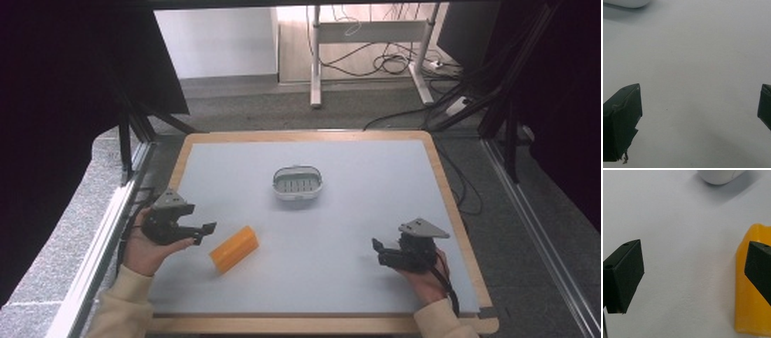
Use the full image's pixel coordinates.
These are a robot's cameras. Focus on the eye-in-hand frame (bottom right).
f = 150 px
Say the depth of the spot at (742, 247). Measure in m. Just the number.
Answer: 0.194
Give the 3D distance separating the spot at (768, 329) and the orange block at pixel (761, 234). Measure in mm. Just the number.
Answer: 89
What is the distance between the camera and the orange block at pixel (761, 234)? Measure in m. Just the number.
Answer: 0.158
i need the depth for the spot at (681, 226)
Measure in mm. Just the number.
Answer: 243
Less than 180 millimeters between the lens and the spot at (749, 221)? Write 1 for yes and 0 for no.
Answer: 0
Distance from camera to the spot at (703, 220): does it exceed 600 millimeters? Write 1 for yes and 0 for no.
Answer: 0
